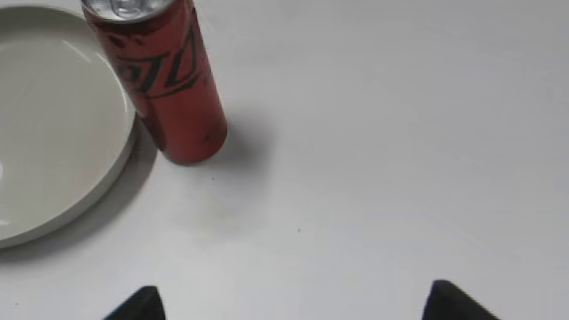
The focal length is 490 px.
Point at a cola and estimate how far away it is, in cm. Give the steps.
Location: (162, 79)
Edges: (123, 86), (209, 62)
Size in pixels = √((209 − 123)² + (86 − 62)²) = 89 px
True size ≈ 5.4 cm
Distance from the camera = focal length × true size ÷ size in pixels = 490 × 5.4 ÷ 89 = 29.7 cm
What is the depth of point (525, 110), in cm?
37.7
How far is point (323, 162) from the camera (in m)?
0.367
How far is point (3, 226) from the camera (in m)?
0.349
